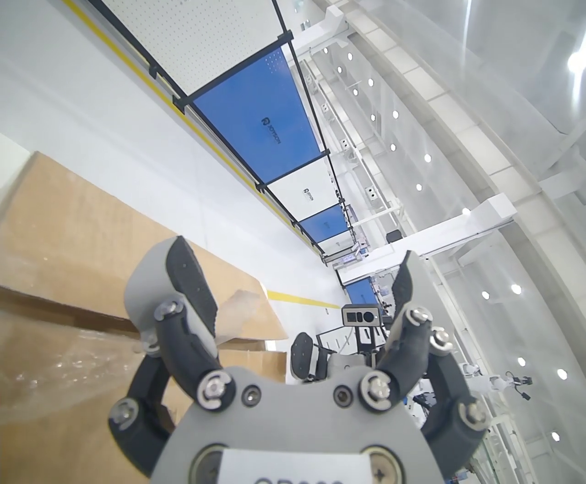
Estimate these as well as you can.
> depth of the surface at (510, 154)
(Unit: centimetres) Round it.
546 cm
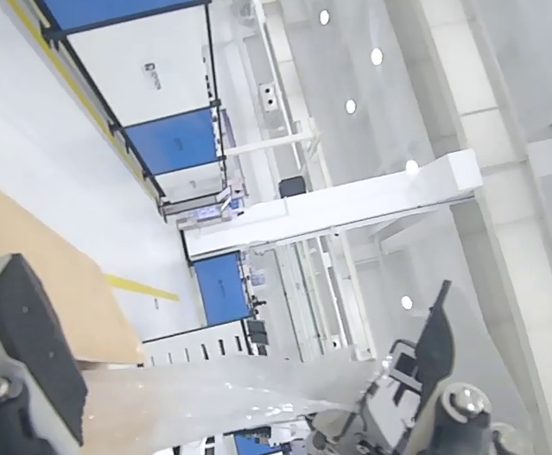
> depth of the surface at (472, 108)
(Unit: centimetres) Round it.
733 cm
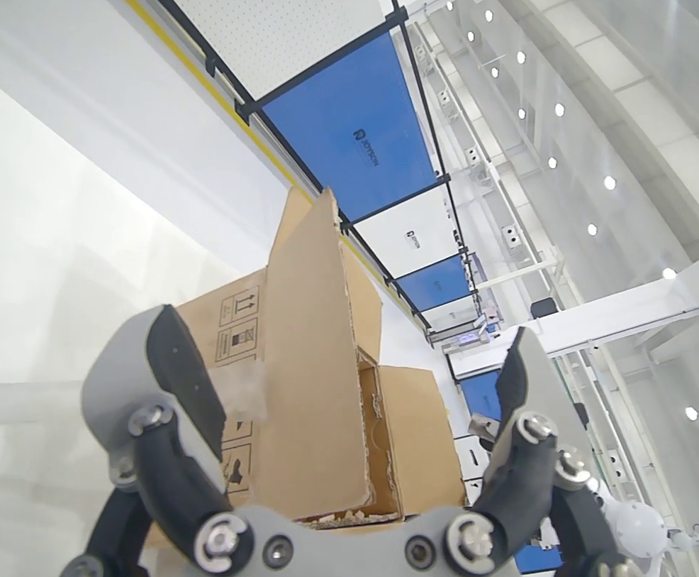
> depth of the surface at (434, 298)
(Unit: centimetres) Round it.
542 cm
